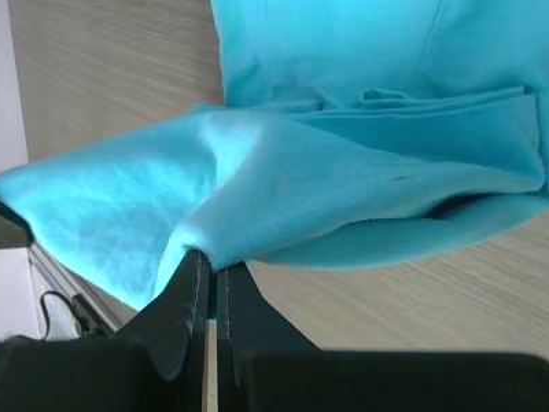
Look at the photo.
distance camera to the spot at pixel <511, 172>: 211 mm
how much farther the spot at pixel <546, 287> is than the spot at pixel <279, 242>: 94 mm
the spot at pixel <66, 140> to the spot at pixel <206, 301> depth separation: 517 mm
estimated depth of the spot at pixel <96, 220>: 240 mm
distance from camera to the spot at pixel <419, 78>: 244 mm
